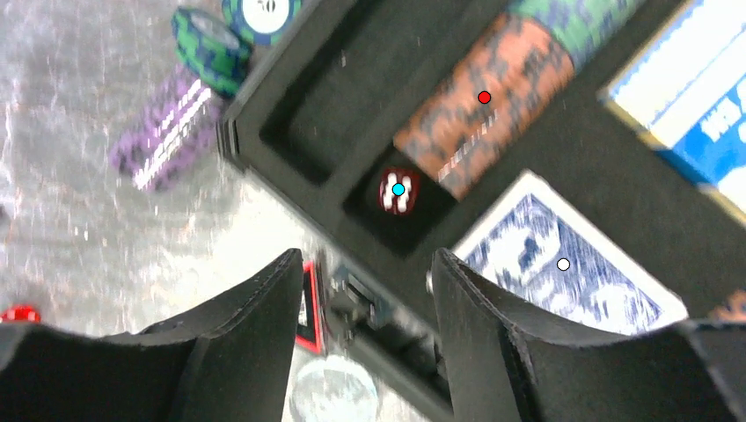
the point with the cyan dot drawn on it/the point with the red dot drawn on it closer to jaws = The point with the cyan dot drawn on it
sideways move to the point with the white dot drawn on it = Right 0.084 m
